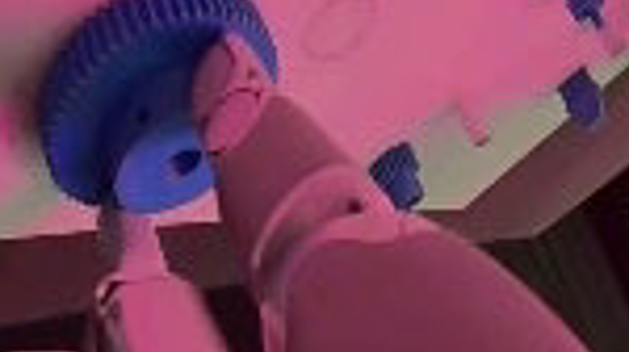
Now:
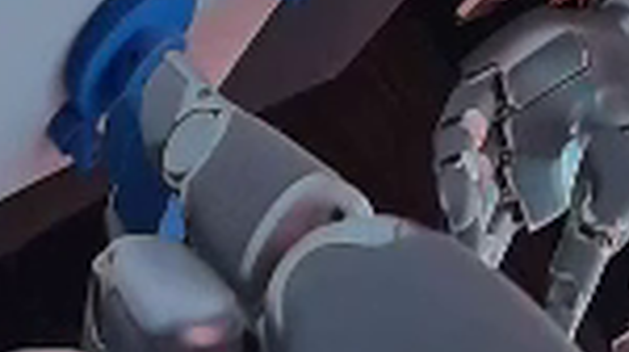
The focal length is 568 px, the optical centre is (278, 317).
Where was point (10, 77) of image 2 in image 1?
[384, 96]
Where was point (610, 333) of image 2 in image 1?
out of view
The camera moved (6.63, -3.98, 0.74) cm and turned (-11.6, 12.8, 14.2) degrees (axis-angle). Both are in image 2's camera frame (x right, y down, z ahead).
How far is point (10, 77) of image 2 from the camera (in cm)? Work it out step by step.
Same point in image 1: (384, 96)
Lens distortion: too large to triangulate
Estimated depth ≈ 17.7 cm
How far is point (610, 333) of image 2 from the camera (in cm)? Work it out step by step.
Same point in image 1: out of view, so can't triangulate
Estimated depth ≈ 291.6 cm
